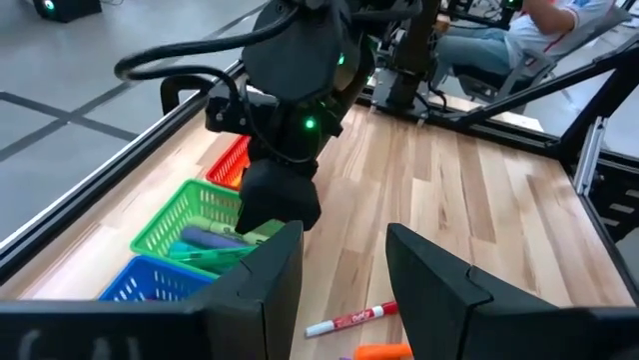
<question>Would the green basket at (207, 200) have to move rightward in the picture to reach its centre?
A) yes
B) no</question>
<answer>A) yes</answer>
<question>Suppose the planner flips the frame vertically. Which side, left or right, holds the green basket at (207, 200)?
A) left
B) right</question>
<answer>A) left</answer>
